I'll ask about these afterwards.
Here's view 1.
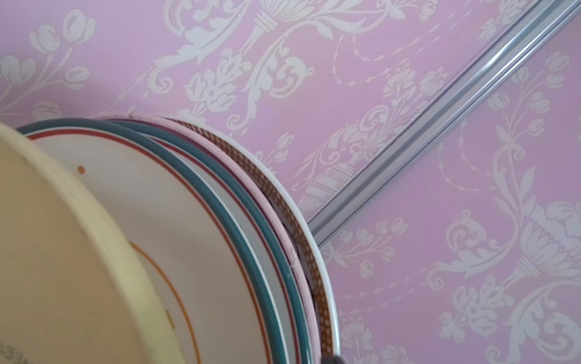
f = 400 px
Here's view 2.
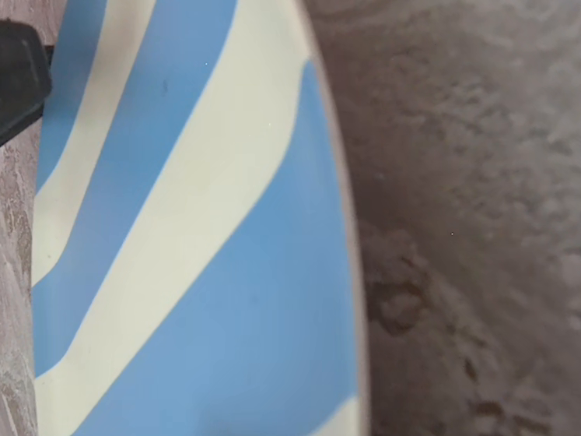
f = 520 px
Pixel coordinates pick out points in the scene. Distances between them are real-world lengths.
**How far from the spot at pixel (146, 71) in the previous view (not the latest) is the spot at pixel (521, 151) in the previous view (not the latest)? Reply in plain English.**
Roughly 18.4 inches in a straight line.

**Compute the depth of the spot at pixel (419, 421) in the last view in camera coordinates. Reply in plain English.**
The spot at pixel (419, 421) in the last view sits about 3.3 inches away.

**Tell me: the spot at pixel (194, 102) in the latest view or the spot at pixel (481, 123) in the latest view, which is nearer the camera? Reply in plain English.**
Closer: the spot at pixel (481, 123) in the latest view

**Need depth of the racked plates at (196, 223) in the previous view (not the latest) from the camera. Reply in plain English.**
Approximately 5.8 inches.

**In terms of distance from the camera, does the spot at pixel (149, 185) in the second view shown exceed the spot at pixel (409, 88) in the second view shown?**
yes

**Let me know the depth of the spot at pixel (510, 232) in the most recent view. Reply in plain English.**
That's 2.9 inches.

